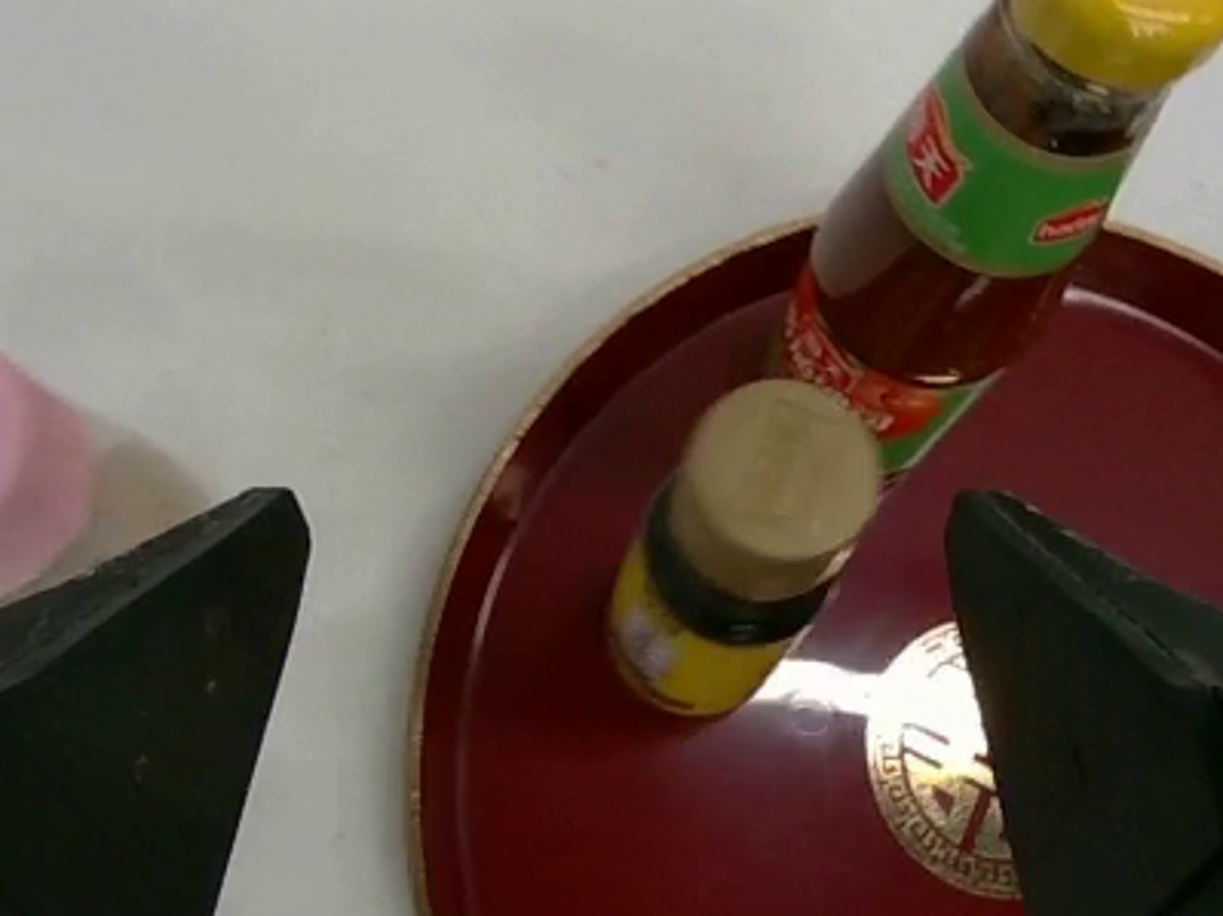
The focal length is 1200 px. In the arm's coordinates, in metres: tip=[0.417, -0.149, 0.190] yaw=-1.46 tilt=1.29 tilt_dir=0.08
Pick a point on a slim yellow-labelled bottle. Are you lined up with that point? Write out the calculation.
Slim yellow-labelled bottle: pixel (746, 543)
Spot straight below the gripper: (559, 711)
Gap right in the image ≈ 0.019 m
Gap up in the image ≈ 0.003 m
Image right, in the arm's axes = (cos(yaw), sin(yaw)) = (cos(-1.46), sin(-1.46)) = (0.111, -0.994)
Image up, in the arm's axes = (-sin(yaw), cos(yaw)) = (0.994, 0.111)
Move = gap right × image right + gap up × image up = 0.019 × (0.111, -0.994) + 0.003 × (0.994, 0.111) = (0.005, -0.019) m
Goal = tip + move = (0.417, -0.149) + (0.005, -0.019) = (0.422, -0.168) m
Distance to move = √(0.005² + (-0.019)²) = 0.01965 m
Lined up (within 0.02 m)? 0.01965 < 0.02, so yes
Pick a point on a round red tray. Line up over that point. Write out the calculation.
Round red tray: pixel (758, 905)
Spot straight below the gripper: (559, 711)
Gap right in the image ≈ 0.050 m
Gap up in the image ≈ -0.046 m
Image right, in the arm's axes = (cos(yaw), sin(yaw)) = (cos(-1.46), sin(-1.46)) = (0.111, -0.994)
Image up, in the arm's axes = (-sin(yaw), cos(yaw)) = (0.994, 0.111)
Move = gap right × image right + gap up × image up = 0.050 × (0.111, -0.994) + (-0.046) × (0.994, 0.111) = (-0.040, -0.055) m
Goal = tip + move = (0.417, -0.149) + (-0.040, -0.055) = (0.377, -0.204) m
Distance to move = √((-0.040)² + (-0.055)²) = 0.068 m
Lined up already (within 0.02 m)? 0.068 ≥ 0.02, so no
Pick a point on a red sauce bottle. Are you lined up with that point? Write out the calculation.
Red sauce bottle: pixel (948, 243)
Spot straight below the gripper: (559, 711)
Gap right in the image ≈ 0.061 m
Gap up in the image ≈ 0.064 m
Image right, in the arm's axes = (cos(yaw), sin(yaw)) = (cos(-1.46), sin(-1.46)) = (0.111, -0.994)
Image up, in the arm's axes = (-sin(yaw), cos(yaw)) = (0.994, 0.111)
Move = gap right × image right + gap up × image up = 0.061 × (0.111, -0.994) + 0.064 × (0.994, 0.111) = (0.070, -0.054) m
Goal = tip + move = (0.417, -0.149) + (0.070, -0.054) = (0.487, -0.203) m
Distance to move = √(0.070² + (-0.054)²) = 0.088 m
Lined up (within 0.02 m)? 0.088 ≥ 0.02, so no
